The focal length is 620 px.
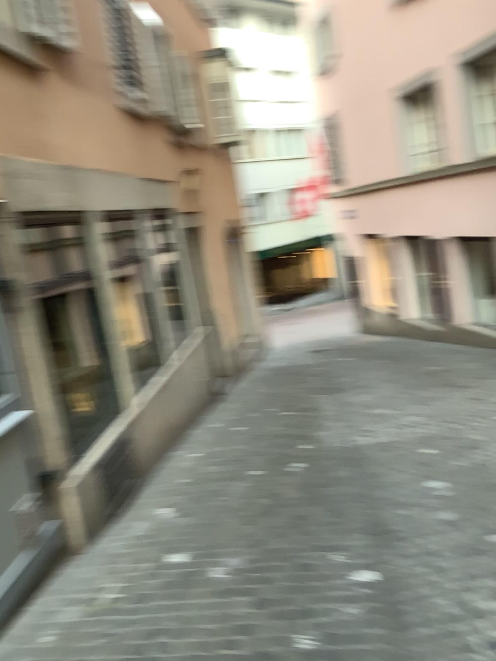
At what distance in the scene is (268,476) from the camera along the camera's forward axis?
187 inches

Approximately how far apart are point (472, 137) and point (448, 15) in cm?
79

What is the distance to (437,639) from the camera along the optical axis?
2.51 m

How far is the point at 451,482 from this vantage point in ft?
13.5

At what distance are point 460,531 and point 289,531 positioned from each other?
3.18 feet

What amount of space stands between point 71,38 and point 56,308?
2202 mm

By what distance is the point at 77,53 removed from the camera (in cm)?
484

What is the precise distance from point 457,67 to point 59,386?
3.12 meters

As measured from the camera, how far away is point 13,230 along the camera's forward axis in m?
3.51

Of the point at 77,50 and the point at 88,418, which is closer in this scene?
the point at 88,418

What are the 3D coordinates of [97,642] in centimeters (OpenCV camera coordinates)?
(-67, 139, 279)

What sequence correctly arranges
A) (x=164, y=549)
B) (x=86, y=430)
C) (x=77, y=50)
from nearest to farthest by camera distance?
(x=164, y=549) < (x=86, y=430) < (x=77, y=50)

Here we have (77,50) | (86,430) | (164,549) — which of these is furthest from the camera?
(77,50)

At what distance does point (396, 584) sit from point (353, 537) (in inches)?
22.7

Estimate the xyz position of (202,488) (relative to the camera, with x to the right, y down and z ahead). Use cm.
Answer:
(-35, 119, 471)

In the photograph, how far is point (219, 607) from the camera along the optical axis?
2959 millimetres

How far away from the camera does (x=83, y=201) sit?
4.72m

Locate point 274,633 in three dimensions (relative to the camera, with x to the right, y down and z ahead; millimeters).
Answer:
(115, 1301, 2698)

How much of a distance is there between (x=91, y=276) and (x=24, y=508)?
2036 mm

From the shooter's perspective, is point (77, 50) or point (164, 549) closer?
point (164, 549)

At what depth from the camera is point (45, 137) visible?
13.7 feet

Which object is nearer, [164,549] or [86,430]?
[164,549]

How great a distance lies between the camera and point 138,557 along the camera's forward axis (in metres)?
3.64
